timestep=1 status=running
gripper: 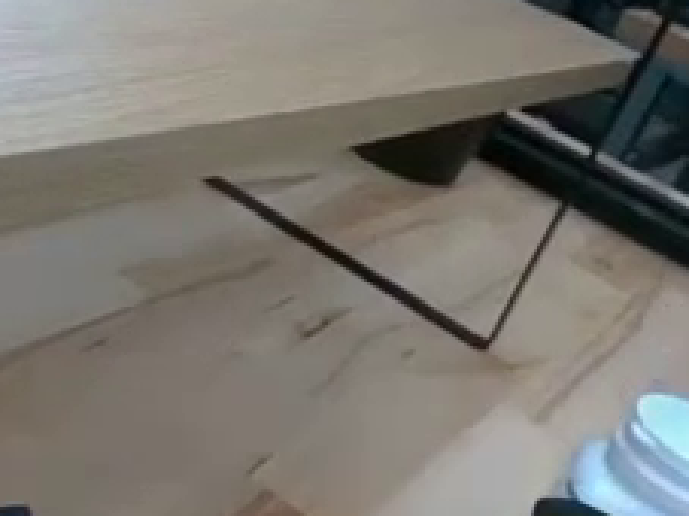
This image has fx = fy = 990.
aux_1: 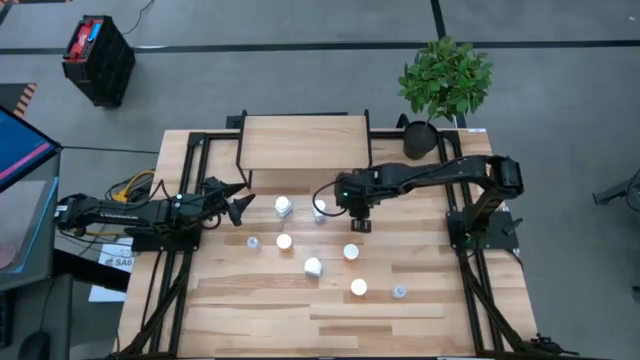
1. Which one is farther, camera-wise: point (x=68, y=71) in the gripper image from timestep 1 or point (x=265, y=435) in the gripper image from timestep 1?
Point (x=265, y=435) in the gripper image from timestep 1
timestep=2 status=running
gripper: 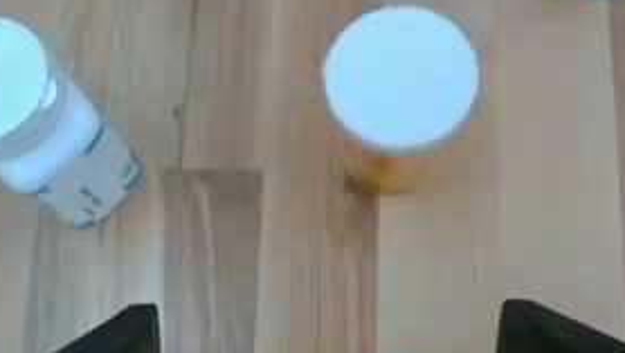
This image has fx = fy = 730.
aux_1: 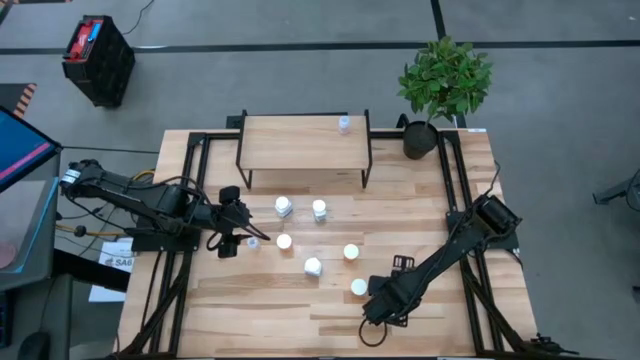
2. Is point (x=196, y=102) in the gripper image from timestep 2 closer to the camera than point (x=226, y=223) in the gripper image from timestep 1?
Yes
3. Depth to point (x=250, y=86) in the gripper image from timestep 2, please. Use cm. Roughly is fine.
Around 29 centimeters
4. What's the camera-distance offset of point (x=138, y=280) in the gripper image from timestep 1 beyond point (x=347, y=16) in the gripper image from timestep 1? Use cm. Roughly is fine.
Around 13 centimeters
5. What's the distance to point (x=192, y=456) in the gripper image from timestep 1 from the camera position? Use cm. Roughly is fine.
Around 33 centimeters
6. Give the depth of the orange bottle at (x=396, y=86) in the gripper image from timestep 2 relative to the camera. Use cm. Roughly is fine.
Around 22 centimeters
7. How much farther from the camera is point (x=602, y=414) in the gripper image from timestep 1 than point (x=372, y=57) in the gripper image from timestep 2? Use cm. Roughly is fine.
26 centimeters
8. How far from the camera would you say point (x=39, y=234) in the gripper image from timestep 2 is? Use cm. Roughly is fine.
Around 28 centimeters
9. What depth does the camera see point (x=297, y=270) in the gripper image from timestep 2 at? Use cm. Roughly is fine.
Around 27 centimeters
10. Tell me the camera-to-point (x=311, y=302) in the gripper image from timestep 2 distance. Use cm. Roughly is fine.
Around 27 centimeters
